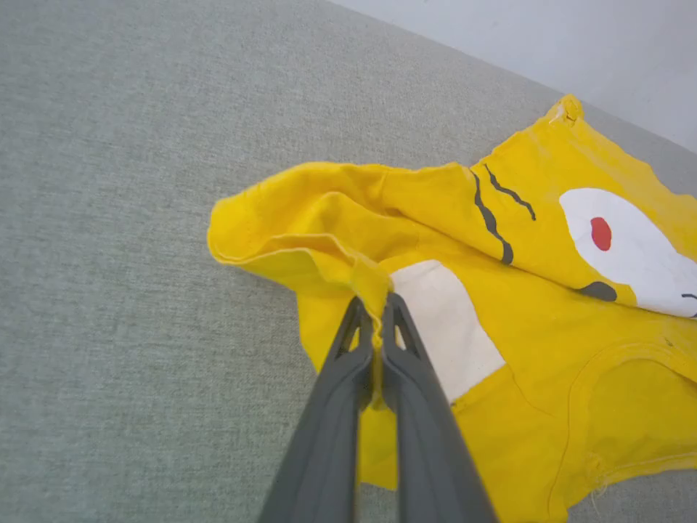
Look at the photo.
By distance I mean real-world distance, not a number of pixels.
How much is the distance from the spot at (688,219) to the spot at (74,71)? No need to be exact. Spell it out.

forty-three centimetres

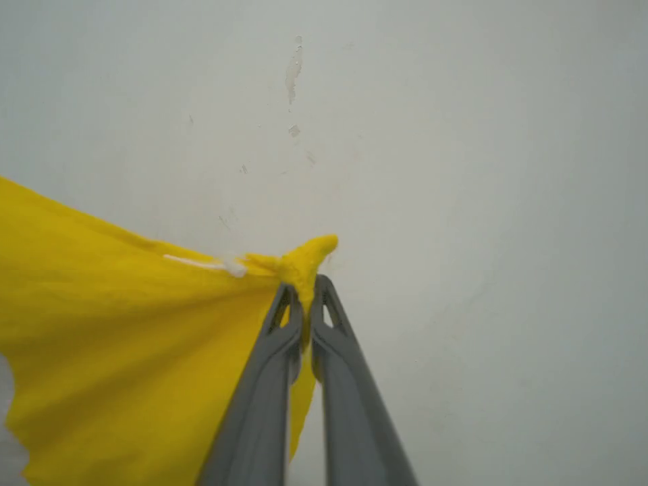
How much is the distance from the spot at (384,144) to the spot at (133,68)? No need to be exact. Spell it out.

forty-four centimetres

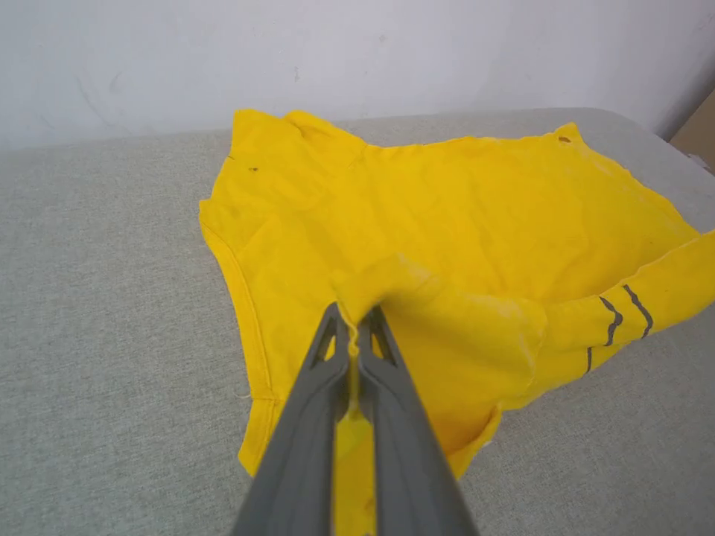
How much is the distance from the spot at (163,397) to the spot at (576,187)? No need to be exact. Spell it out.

forty-one centimetres

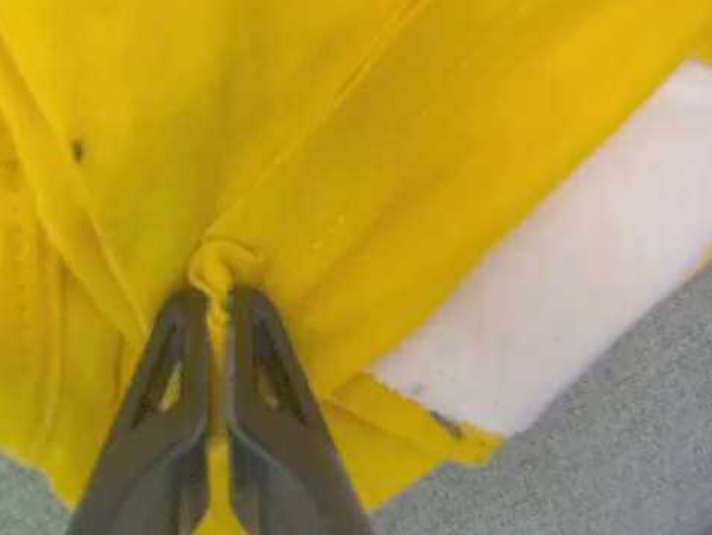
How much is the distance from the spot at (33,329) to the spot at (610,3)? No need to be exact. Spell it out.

nine centimetres

